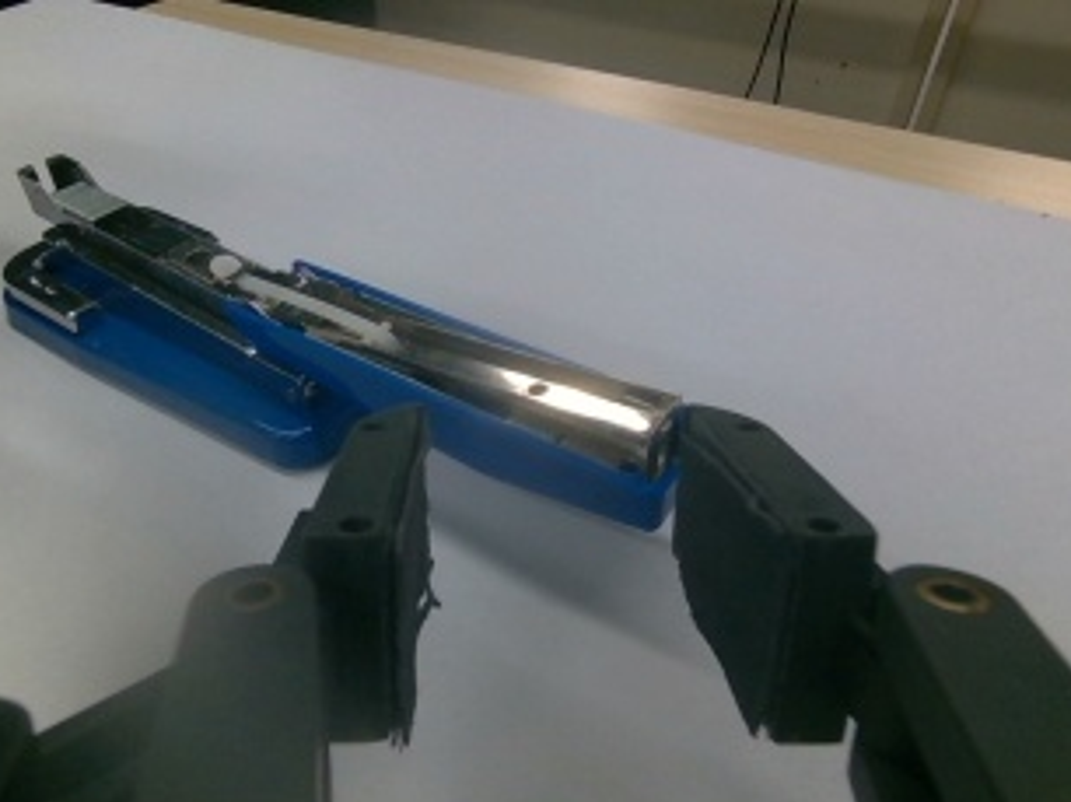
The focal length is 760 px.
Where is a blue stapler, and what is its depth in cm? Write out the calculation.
Pixel: (267, 351)
Opposite edges: (294, 467), (365, 285)
Apparent size = √((365 - 294)² + (467 - 285)²) = 195 px
True size ≈ 4.7 cm
Depth = focal length · true size / apparent size = 760 · 4.7 / 195 = 18.3 cm
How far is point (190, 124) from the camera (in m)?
0.344
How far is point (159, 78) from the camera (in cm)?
38.7
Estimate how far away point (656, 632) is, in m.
0.149
